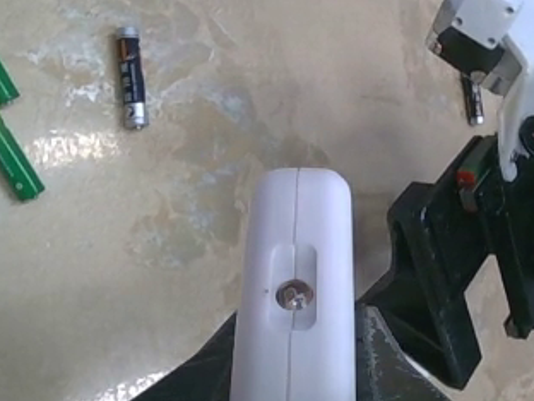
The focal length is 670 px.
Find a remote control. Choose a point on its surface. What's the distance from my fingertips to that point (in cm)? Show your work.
Where the fingertips would meet: at (311, 314), depth ≈ 14.8 cm
Remote control: at (291, 240), depth ≈ 9.8 cm
Forward = object depth - fingertip depth = 9.8 - 14.8 = -5.0 cm
Right of the fingertips ≈ 0.0 cm
Down from the fingertips ≈ -1.9 cm
Distance = sqrt(forward^2 + right^2 + down^2) = sqrt((-5.0)^2 + 0.0^2 + (-1.9)^2) = 5.3 cm
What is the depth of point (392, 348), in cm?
11.2
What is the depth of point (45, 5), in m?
0.266
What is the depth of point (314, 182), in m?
0.105
